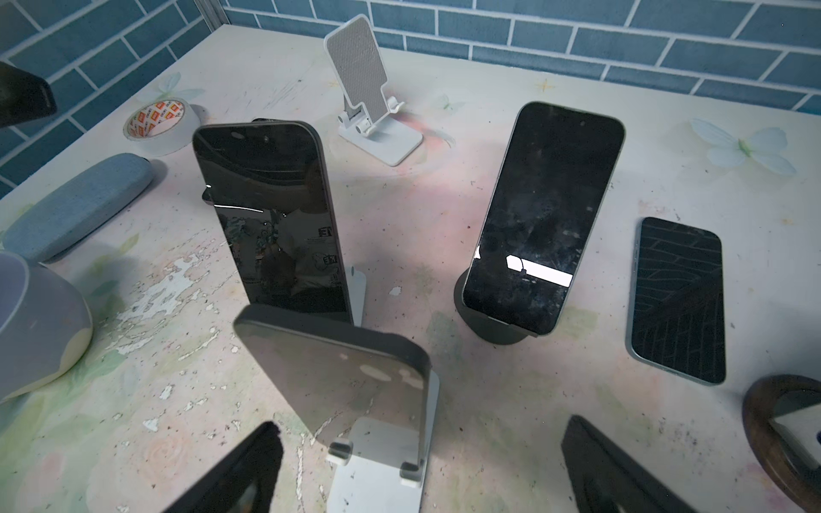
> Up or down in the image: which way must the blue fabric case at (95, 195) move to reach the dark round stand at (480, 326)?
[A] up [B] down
B
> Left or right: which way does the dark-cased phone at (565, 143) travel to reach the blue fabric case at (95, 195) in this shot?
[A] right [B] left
B
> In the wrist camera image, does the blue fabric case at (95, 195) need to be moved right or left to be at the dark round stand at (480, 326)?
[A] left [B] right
B
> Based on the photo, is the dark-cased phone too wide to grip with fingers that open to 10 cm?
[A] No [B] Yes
A
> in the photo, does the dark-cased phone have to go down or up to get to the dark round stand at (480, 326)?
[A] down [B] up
A
